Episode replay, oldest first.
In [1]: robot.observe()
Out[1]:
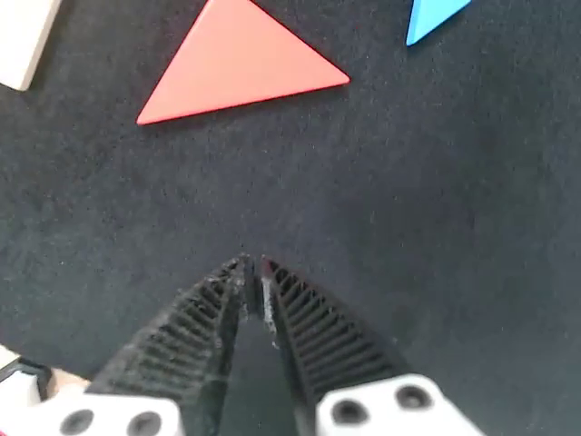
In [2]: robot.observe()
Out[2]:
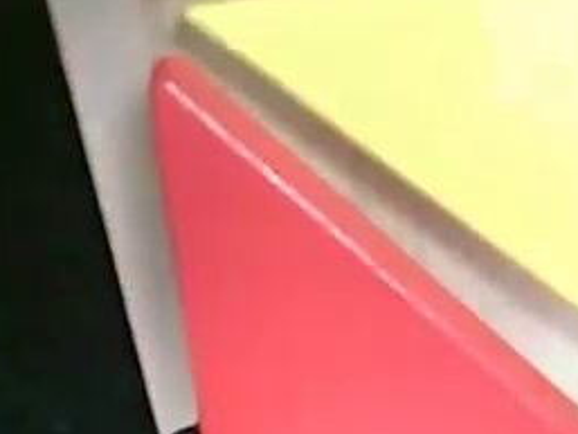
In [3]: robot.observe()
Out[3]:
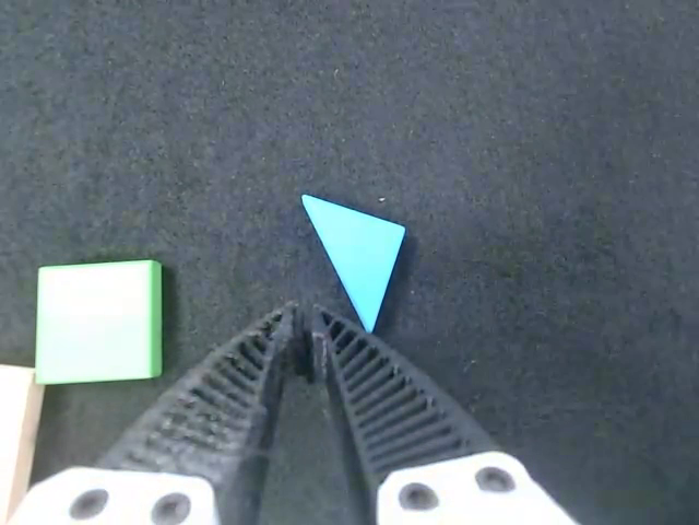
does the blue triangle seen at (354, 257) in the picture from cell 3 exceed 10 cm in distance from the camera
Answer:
yes
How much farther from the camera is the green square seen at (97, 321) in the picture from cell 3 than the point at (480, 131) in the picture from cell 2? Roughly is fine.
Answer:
3 cm
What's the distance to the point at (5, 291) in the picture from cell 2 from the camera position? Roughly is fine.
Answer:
14 cm
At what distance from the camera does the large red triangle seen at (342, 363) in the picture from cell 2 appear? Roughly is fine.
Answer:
11 cm
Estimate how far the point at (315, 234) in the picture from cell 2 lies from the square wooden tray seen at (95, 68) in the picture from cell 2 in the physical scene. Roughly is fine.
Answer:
4 cm
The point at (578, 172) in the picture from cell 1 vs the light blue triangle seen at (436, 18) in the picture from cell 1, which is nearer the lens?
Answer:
the light blue triangle seen at (436, 18) in the picture from cell 1
